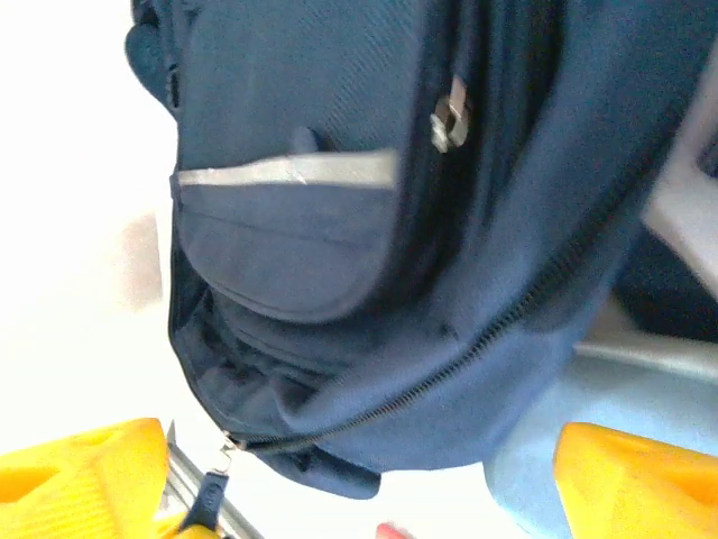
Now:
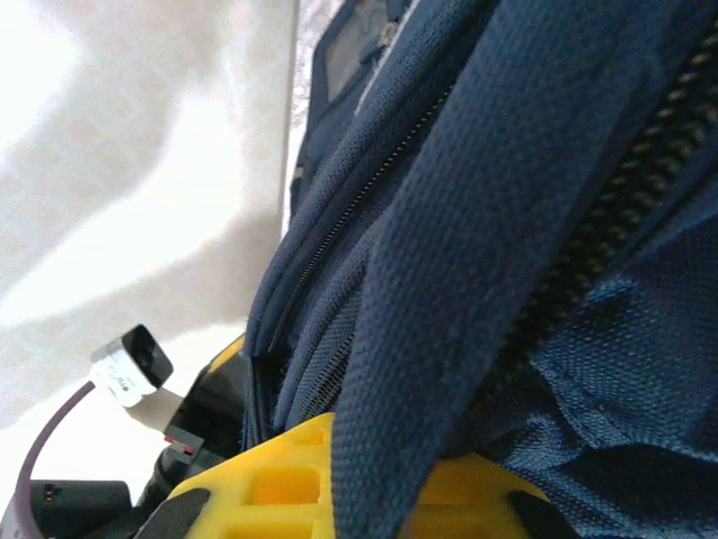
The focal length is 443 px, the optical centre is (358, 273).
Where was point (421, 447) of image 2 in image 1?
on the gripper
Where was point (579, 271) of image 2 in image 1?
moved
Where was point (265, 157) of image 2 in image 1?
[132, 136]
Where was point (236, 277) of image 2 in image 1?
[117, 274]
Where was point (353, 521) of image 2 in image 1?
on the gripper
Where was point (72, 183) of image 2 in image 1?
out of view
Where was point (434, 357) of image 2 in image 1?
moved
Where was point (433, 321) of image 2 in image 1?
moved
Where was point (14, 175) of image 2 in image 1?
out of view
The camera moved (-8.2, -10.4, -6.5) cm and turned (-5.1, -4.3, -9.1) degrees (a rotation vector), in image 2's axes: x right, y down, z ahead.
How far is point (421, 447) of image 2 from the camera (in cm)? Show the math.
Match in image 1: it moves with the camera, so can't triangulate
Depth ≈ 5.8 cm
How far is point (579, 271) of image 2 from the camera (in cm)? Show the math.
Match in image 1: it moved, so can't triangulate
Depth ≈ 5.8 cm
